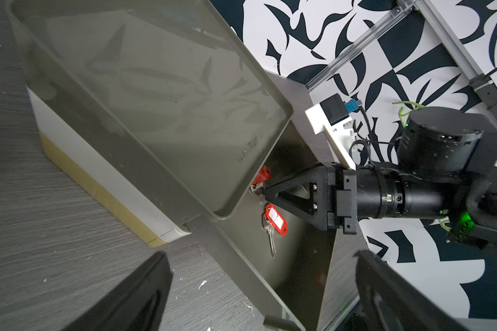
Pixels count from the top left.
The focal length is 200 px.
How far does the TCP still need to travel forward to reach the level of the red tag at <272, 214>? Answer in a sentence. The approach-axis offset between the TCP and the red tag at <272, 214> is 14.5 cm.
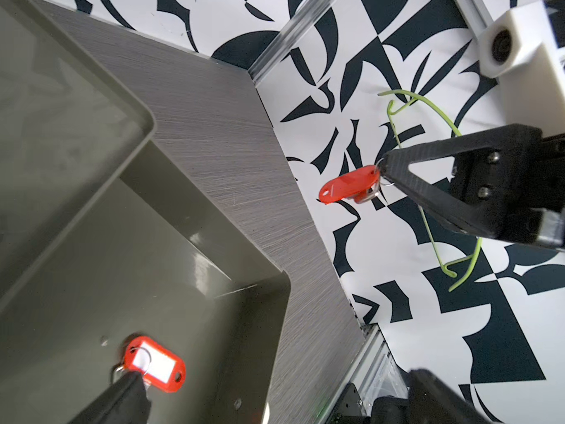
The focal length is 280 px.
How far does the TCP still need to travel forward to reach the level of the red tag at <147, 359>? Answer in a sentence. The approach-axis offset between the TCP and the red tag at <147, 359> is 6.6 cm.
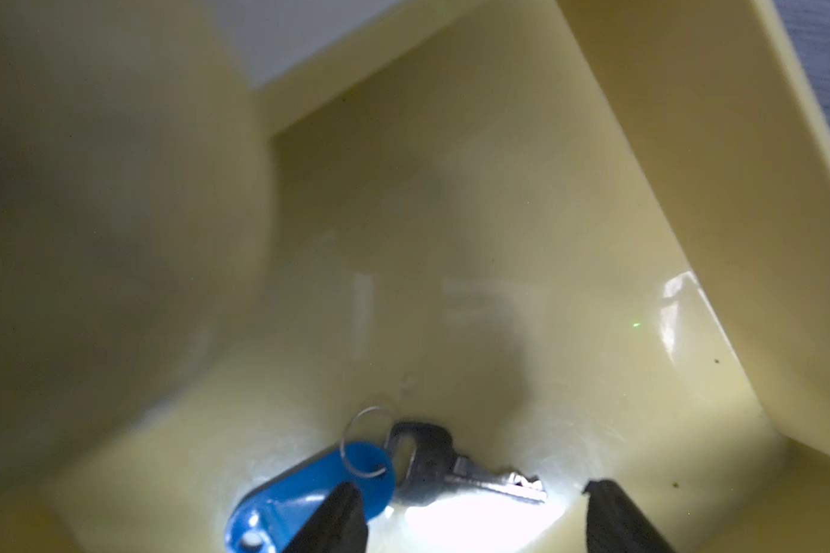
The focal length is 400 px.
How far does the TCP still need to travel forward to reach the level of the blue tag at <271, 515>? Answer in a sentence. The approach-axis offset between the TCP and the blue tag at <271, 515> is 0.9 cm.
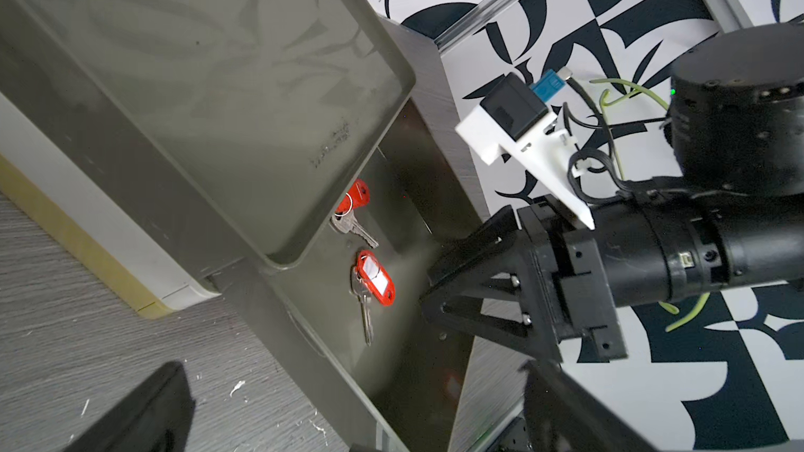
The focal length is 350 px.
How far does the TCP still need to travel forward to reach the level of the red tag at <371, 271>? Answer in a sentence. The approach-axis offset between the TCP and the red tag at <371, 271> is 15.0 cm.
